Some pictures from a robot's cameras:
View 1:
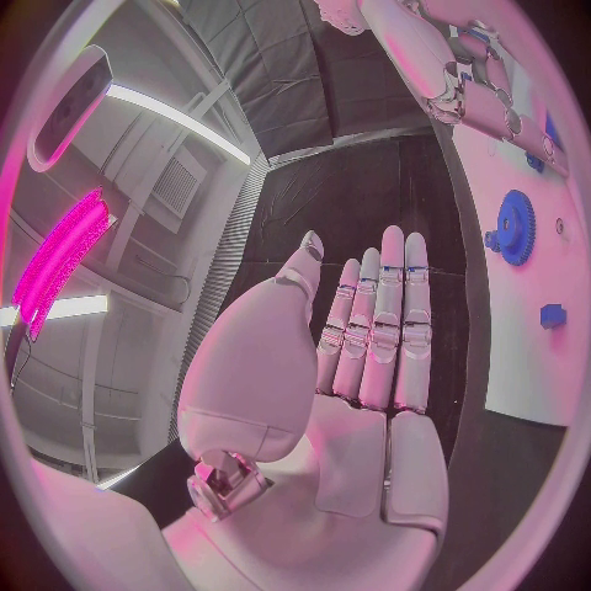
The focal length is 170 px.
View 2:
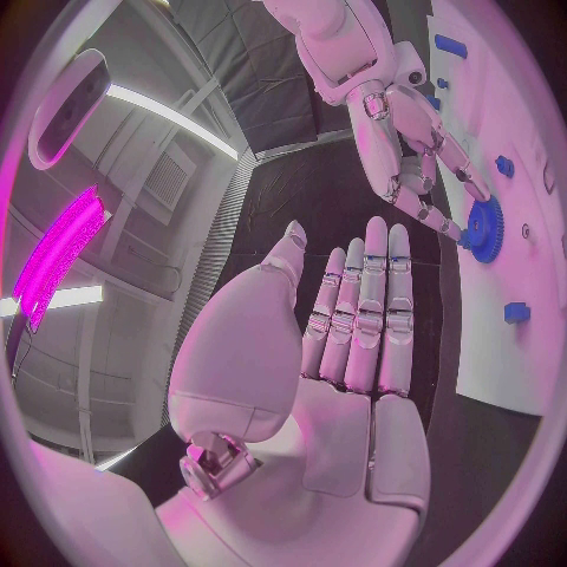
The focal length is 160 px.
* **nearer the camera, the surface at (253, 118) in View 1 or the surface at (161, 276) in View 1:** The surface at (253, 118) in View 1.
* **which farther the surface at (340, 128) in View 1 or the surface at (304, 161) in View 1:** The surface at (304, 161) in View 1.
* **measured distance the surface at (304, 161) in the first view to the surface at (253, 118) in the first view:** 0.5 m.
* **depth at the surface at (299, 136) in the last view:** 1.2 m.
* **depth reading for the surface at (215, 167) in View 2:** 2.0 m.
